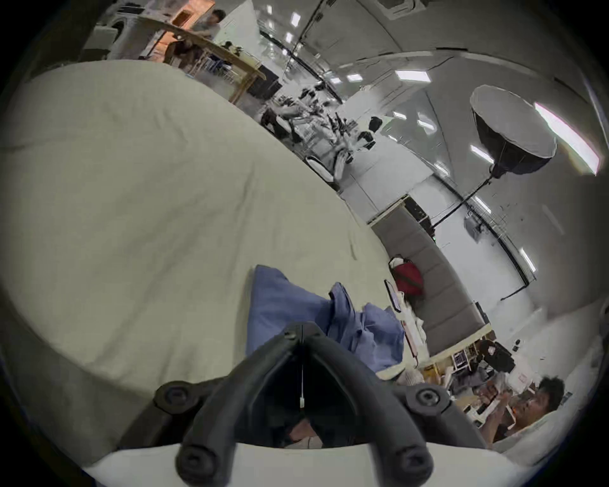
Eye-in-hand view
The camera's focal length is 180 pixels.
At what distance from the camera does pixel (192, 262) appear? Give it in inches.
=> About 6.6 inches.
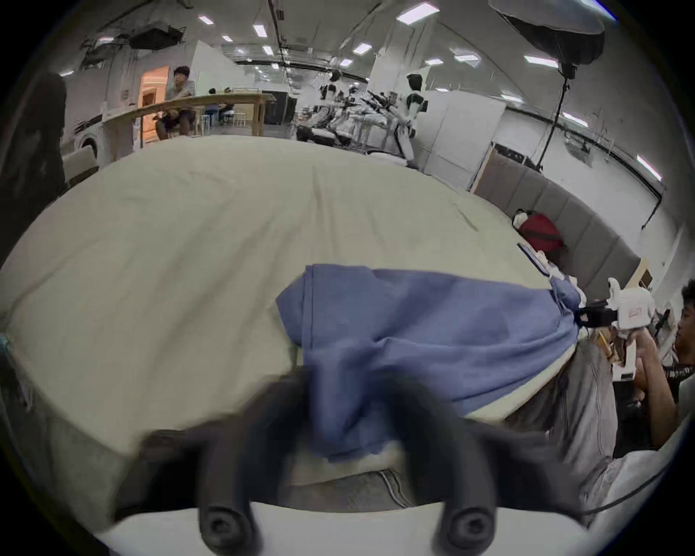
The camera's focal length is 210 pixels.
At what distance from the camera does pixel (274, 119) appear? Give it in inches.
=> About 226.4 inches.
